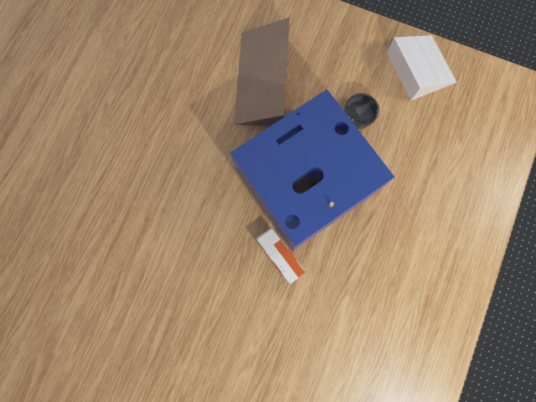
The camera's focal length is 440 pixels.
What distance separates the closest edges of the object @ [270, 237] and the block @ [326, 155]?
5 millimeters

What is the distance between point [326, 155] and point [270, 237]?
138 millimeters

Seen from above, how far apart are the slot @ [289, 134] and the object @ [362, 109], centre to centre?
126 millimeters

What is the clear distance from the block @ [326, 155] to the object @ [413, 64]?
125 millimeters

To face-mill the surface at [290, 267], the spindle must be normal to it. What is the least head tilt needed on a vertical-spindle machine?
0°

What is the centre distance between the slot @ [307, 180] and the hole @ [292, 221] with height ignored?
59 millimeters

